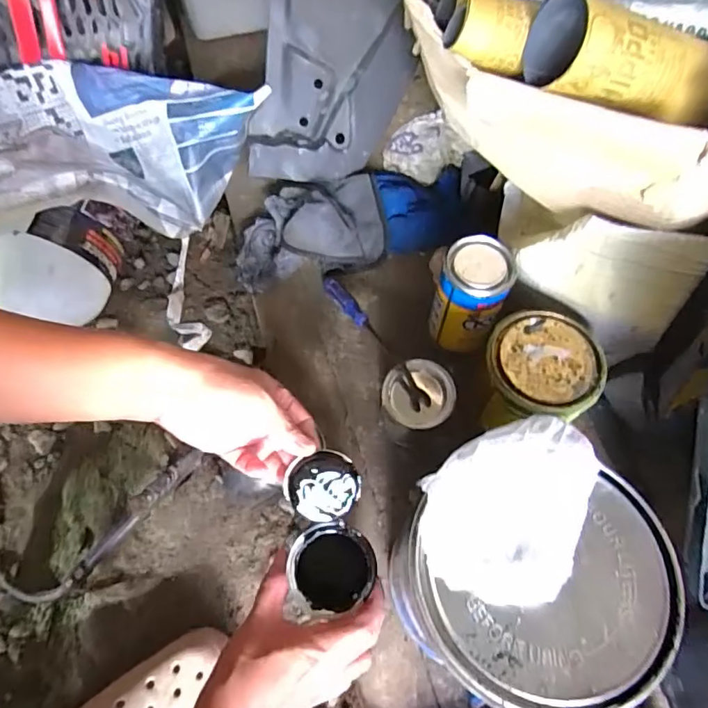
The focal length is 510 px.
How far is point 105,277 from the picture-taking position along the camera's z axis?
655 mm

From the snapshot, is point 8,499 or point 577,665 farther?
point 8,499

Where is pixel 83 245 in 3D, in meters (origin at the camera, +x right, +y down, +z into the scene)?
(-0.333, -0.133, 0.631)

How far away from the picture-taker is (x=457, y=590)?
1.048 feet

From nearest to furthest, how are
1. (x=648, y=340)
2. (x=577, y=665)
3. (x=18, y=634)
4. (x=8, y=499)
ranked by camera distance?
1. (x=577, y=665)
2. (x=648, y=340)
3. (x=18, y=634)
4. (x=8, y=499)

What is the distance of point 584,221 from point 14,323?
1.461 feet

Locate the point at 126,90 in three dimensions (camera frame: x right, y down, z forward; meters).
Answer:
(-0.290, -0.335, 0.652)

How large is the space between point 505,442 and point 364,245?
1.231 feet

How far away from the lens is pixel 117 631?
0.550m

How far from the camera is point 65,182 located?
2.021 feet

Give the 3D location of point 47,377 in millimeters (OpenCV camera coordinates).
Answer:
(-207, 16, 346)

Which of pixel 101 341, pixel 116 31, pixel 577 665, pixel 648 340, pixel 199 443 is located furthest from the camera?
pixel 116 31

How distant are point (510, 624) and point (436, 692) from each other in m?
0.220

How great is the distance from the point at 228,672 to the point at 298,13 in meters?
0.740

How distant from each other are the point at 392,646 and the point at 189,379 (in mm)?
320

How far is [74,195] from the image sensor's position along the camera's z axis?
23.54 inches

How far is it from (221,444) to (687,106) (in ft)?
1.373

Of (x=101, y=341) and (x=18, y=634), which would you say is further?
(x=18, y=634)

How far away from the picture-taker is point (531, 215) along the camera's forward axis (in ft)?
1.769

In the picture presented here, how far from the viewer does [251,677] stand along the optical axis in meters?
0.367

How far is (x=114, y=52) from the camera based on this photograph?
0.706 meters

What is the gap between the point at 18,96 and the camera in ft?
2.177

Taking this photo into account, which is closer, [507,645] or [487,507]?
[507,645]
